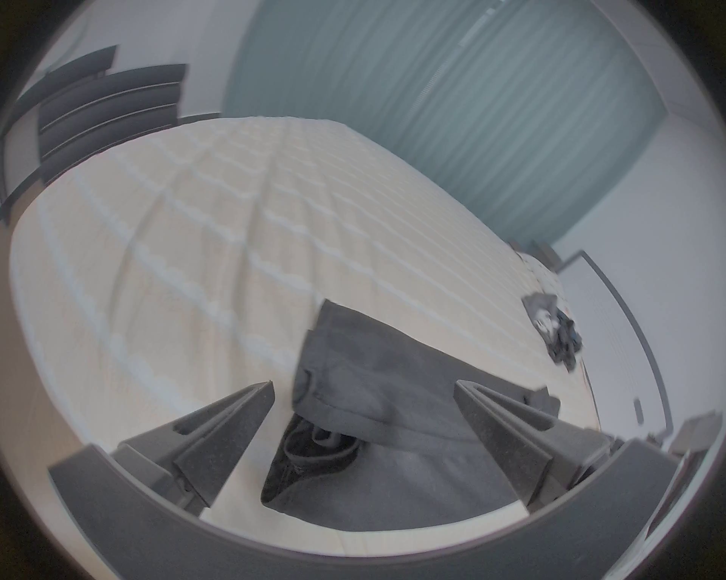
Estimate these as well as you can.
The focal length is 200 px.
Pixel (236,312) appears at a camera distance of 15.0 centimetres.
The distance from the camera to pixel (215,349) is 12.5 centimetres.
Looking through the camera, pixel (444,218) is about 66.0 centimetres away.
Looking through the camera, pixel (268,278) is about 18.8 centimetres away.
The distance of pixel (444,218) from pixel (377,189) is about 32.1 centimetres.
distance from pixel (268,278) to pixel (236,312) is roughly 5.1 centimetres
The distance separating pixel (321,157) and pixel (215,349) is roughly 50.9 centimetres.
